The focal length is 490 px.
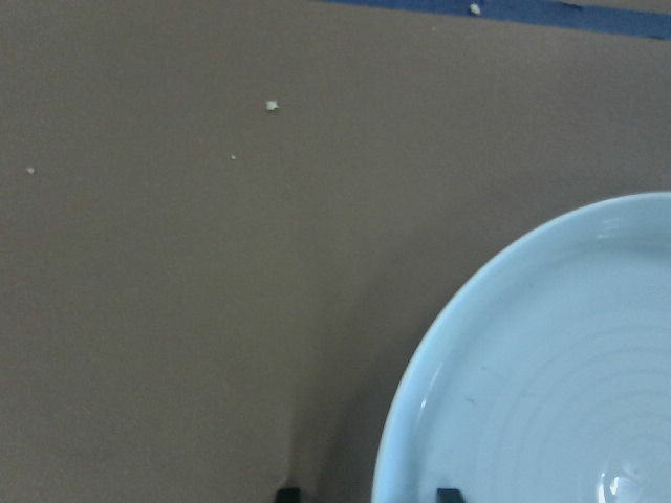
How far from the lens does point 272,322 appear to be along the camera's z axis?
152mm

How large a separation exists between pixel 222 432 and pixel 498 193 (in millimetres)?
117

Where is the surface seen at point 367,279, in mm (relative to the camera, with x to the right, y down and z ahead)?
(10, 8, 157)

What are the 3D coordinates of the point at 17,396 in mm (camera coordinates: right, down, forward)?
(-94, 42, 143)

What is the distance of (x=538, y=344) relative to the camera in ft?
0.513

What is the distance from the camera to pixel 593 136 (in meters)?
0.168

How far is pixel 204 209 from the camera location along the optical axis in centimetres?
15.3

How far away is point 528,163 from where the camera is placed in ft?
0.541

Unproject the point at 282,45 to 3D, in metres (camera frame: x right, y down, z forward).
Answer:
(-0.017, -0.068, 0.160)

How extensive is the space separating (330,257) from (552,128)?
8.8cm

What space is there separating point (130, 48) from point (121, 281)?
7.4cm

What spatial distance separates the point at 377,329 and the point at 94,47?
0.127 meters

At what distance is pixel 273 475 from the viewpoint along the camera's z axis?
0.149 m

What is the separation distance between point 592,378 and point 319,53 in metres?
0.138

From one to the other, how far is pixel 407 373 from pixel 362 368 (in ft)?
0.050

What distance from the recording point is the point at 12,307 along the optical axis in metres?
0.145

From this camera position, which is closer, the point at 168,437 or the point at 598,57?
the point at 168,437

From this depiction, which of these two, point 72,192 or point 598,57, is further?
point 598,57

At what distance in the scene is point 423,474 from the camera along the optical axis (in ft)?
0.488

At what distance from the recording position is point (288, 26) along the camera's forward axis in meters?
0.160
